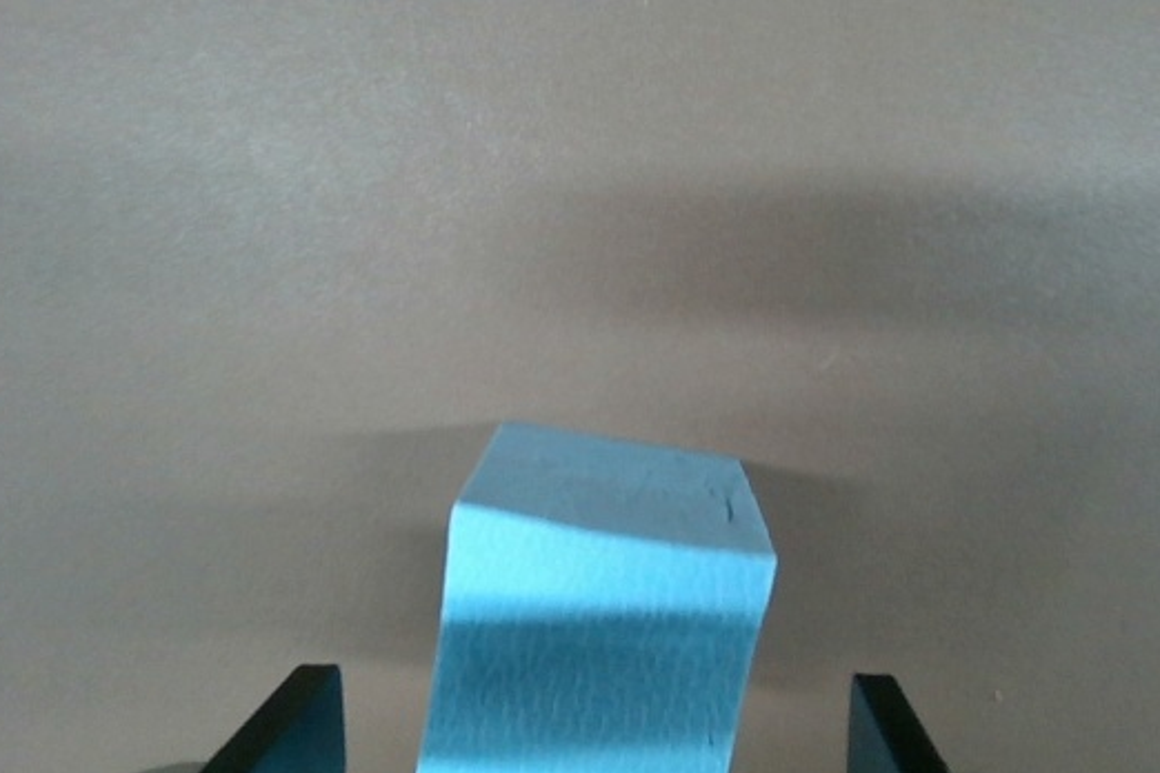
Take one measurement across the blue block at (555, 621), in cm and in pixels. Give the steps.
True size ≈ 5.5 cm
Edges: (441, 604), (755, 651)
Size in pixels = √((755 - 441)² + (651 - 604)²) = 317 px
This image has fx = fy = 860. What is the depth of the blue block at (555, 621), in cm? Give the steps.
Distance = focal length · true size / size in pixels = 860 · 5.5 / 317 = 14.9 cm
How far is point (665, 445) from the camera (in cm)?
20.6
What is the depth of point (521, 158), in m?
0.19
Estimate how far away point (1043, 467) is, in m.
0.21
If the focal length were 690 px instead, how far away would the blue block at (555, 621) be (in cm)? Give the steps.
Distance = focal length · true size / size in pixels = 690 · 5.5 / 317 = 12.0 cm
